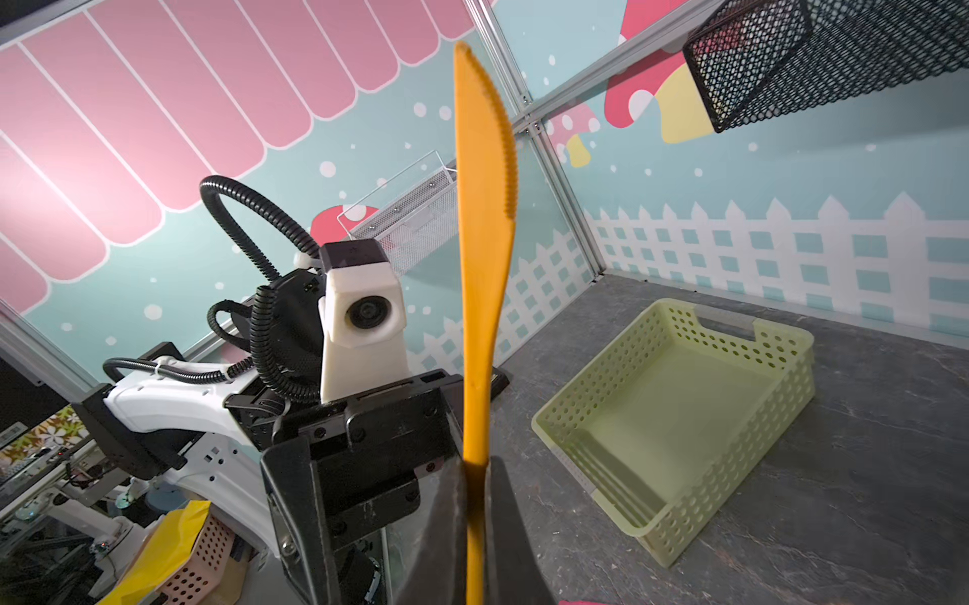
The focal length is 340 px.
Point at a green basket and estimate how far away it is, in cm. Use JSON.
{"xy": [681, 404], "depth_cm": 48.5}
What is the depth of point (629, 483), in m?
0.440
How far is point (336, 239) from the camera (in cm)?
72.7
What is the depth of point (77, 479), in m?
0.712
